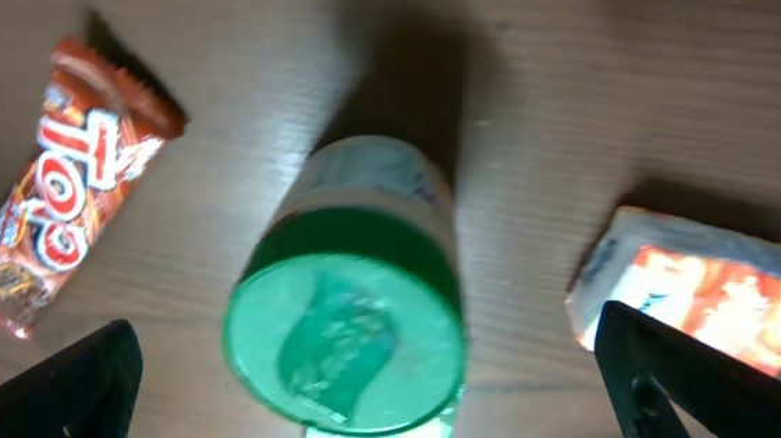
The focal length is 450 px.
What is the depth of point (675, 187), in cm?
17.2
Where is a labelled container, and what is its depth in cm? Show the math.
Position in the image: (344, 328)
Endpoints: (237, 286), (458, 286)
Size in the image = 458 - 237 = 221 px
Real size ~ 5.8 cm
Depth = focal length * real size / size in the image = 450 * 5.8 / 221 = 11.8 cm
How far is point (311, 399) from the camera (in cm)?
12.7
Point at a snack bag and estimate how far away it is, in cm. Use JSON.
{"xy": [106, 125], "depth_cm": 16.9}
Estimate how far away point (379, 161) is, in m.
0.15
